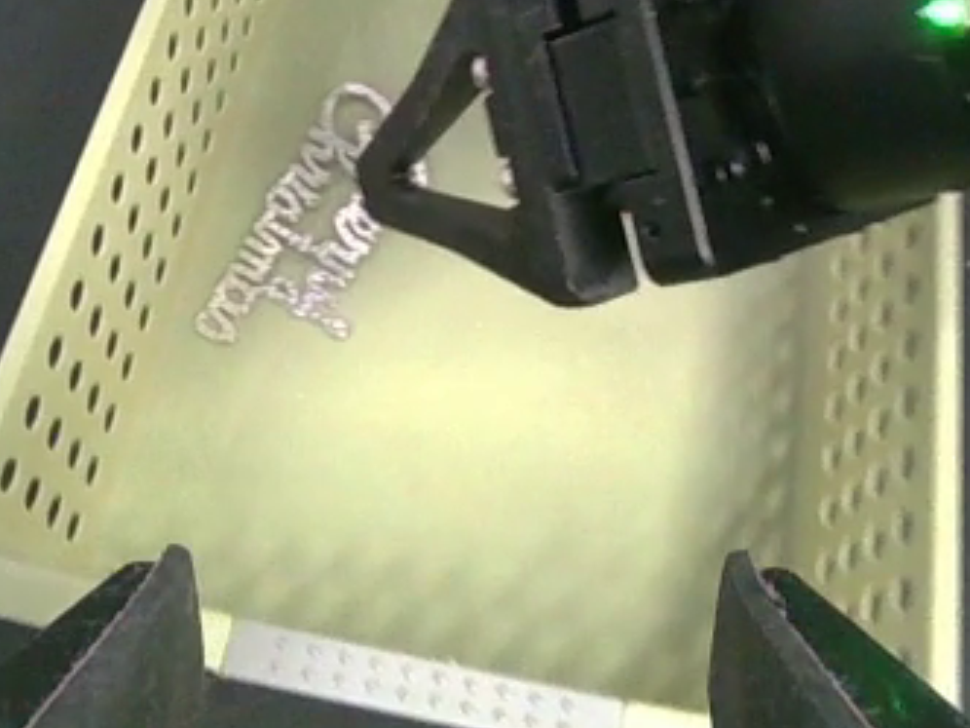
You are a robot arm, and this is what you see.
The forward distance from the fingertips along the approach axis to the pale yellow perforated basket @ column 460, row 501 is 0.19 m.
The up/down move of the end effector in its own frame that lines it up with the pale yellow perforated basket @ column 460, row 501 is 0.14 m down.
